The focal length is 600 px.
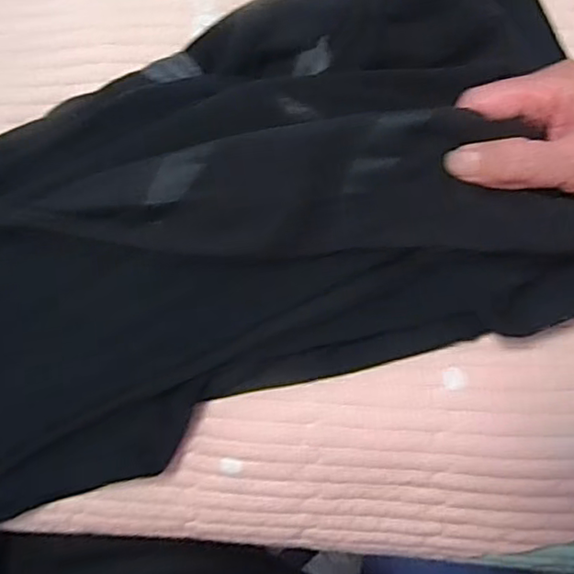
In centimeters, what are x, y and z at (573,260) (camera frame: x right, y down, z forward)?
(13.0, -1.4, 27.5)

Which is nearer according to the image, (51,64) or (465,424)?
(465,424)

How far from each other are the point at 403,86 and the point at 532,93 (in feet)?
0.242

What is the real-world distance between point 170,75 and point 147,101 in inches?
0.73

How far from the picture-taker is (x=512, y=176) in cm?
25.8

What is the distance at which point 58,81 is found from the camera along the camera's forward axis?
1.116ft

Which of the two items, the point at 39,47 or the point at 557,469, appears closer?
the point at 557,469

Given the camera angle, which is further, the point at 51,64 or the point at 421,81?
the point at 51,64

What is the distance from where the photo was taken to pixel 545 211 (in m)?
0.269

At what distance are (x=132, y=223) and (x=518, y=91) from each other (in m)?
0.192

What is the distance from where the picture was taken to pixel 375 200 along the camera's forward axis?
288 mm

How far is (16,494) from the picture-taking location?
1.099 feet

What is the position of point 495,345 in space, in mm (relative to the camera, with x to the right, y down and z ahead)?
(104, 27, 308)

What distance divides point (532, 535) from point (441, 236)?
0.522 feet

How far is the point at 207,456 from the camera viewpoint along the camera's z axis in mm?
331

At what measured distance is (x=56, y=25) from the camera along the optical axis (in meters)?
0.339

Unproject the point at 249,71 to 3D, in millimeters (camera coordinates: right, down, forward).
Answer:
(-20, -115, 307)

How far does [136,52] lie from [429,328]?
8.56 inches

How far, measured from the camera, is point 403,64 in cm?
30.5

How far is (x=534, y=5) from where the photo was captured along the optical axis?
30.7 centimetres

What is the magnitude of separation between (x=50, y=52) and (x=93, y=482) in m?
0.240
